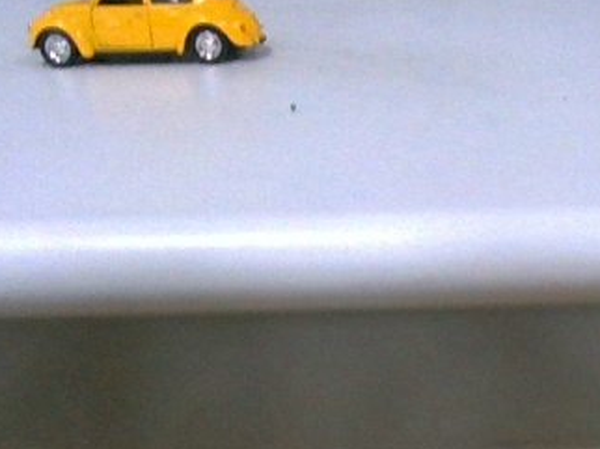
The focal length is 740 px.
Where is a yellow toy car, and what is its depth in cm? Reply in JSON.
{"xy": [168, 10], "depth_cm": 37.9}
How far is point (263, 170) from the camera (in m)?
0.26
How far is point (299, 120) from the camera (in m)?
0.32
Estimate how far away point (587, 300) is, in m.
0.22
